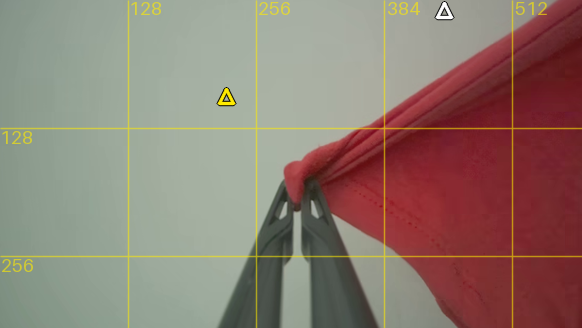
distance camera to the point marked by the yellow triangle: 0.351 m
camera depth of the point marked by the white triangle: 0.317 m
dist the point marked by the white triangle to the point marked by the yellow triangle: 0.297 m
